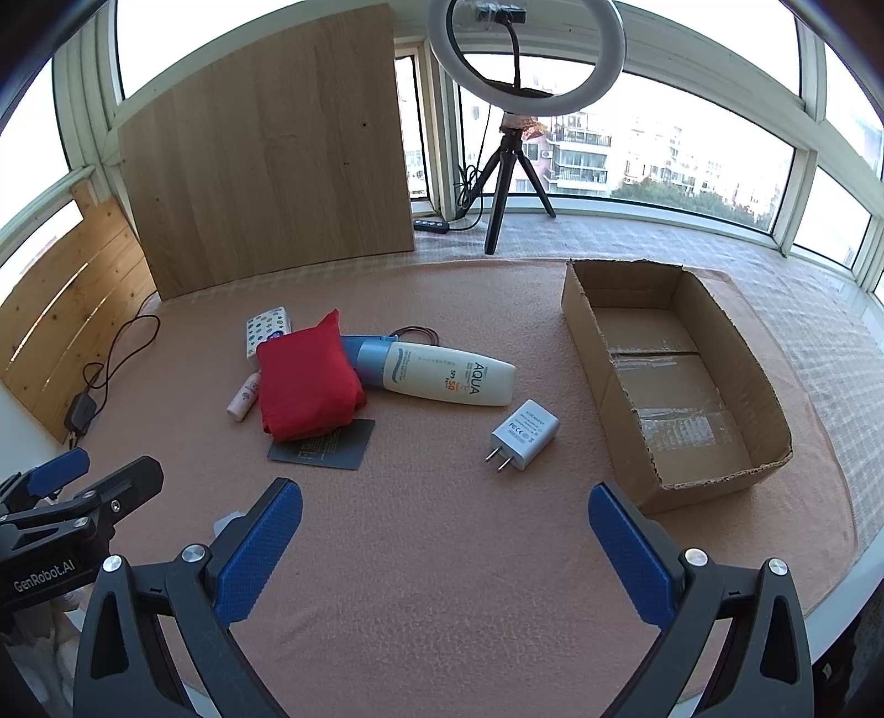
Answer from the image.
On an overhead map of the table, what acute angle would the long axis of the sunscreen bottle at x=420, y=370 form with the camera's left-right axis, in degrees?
14°.
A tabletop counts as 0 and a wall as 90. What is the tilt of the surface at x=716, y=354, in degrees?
82°.
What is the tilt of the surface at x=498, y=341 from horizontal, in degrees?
0°.
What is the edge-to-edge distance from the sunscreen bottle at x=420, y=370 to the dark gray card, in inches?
1.2 in.
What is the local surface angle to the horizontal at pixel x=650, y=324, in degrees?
1°.
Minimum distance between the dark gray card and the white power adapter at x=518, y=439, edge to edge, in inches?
4.1 in.
